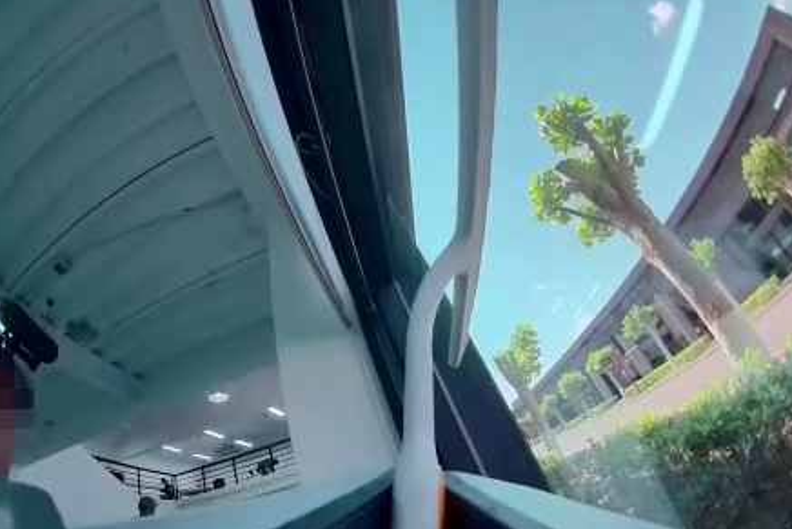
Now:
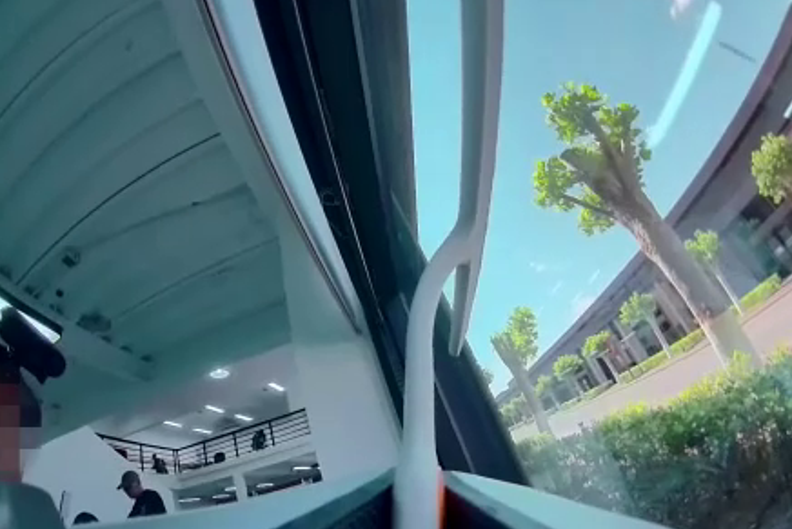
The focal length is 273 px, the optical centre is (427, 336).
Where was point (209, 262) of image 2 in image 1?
[200, 273]
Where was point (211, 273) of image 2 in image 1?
[202, 285]
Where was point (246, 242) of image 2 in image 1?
[238, 252]
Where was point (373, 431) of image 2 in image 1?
[362, 440]
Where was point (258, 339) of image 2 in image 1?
[251, 356]
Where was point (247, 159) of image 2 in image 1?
[238, 160]
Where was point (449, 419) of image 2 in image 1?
[454, 420]
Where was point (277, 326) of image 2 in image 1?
[270, 343]
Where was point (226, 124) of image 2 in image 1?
[221, 127]
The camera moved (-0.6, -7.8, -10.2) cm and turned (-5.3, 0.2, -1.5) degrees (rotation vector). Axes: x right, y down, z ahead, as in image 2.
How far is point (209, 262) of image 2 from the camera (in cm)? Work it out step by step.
In image 1: (200, 273)
Lens distortion: too large to triangulate
Depth ~ 140.3 cm
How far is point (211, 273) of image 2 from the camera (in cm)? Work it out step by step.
In image 1: (202, 285)
Lens distortion: too large to triangulate
Depth ~ 147.4 cm
